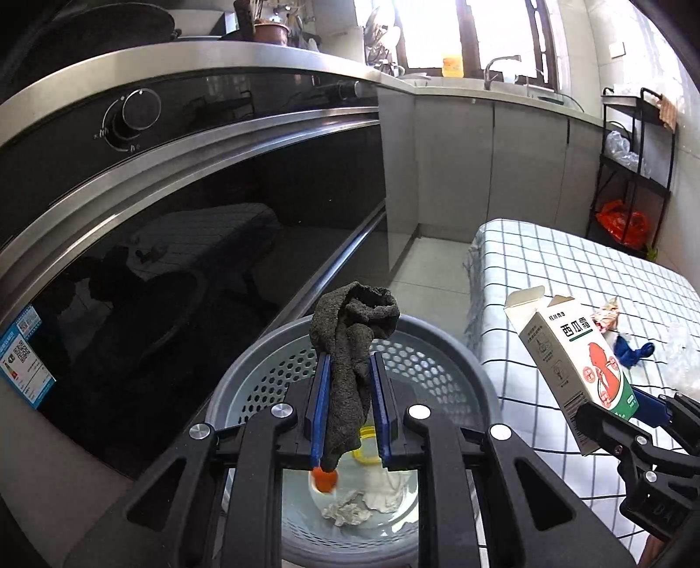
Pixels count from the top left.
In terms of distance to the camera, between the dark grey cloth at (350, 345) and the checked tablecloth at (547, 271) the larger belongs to the checked tablecloth.
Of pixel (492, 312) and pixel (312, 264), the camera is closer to pixel (492, 312).
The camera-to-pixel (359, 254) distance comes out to 0.70 meters.
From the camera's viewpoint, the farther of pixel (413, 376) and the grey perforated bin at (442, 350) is pixel (413, 376).
